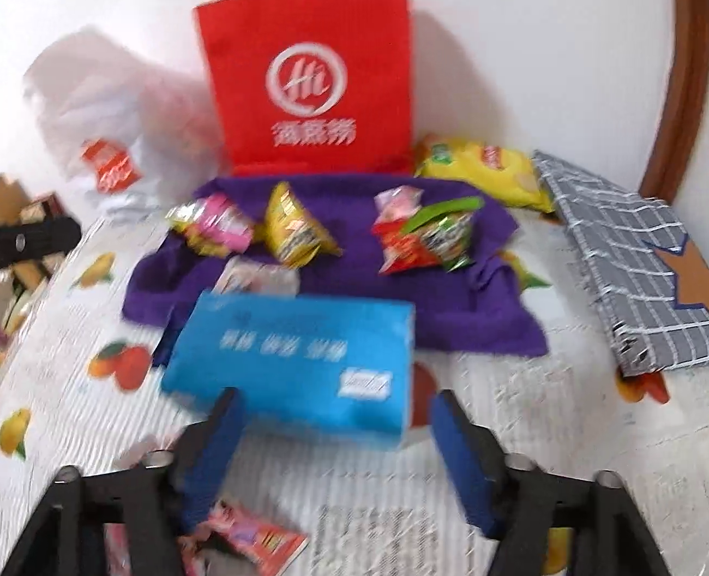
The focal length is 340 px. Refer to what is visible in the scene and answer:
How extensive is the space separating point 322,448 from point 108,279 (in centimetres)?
33.9

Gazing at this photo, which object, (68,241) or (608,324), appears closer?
(68,241)

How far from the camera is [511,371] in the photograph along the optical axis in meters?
0.241

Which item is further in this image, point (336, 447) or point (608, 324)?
point (608, 324)

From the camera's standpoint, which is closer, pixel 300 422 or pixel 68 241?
pixel 68 241

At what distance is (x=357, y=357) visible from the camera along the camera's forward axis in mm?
190

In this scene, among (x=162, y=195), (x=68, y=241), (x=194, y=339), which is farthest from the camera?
(x=162, y=195)

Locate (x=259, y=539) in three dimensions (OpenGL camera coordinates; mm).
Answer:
(-54, -145, -148)

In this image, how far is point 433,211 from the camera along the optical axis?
27.3 centimetres

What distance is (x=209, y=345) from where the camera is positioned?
19.8cm

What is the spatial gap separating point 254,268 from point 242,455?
15.8 centimetres

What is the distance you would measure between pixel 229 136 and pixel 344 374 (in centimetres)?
33.7

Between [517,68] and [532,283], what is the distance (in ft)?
1.047

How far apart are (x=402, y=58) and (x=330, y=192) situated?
183 millimetres

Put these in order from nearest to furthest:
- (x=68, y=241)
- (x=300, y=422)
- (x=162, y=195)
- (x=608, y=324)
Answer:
(x=68, y=241), (x=300, y=422), (x=608, y=324), (x=162, y=195)

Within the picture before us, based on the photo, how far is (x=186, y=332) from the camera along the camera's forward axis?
0.206 metres

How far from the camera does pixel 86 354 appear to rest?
26.2 centimetres

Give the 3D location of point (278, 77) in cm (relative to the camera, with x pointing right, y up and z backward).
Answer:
(-7.9, 23.3, -30.9)

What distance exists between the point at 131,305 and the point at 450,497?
317 millimetres

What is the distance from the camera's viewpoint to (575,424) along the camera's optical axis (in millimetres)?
203

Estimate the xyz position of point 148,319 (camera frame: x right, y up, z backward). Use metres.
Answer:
(-0.195, -0.028, -0.273)

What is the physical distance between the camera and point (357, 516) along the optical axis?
0.575 feet

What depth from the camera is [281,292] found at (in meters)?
0.283
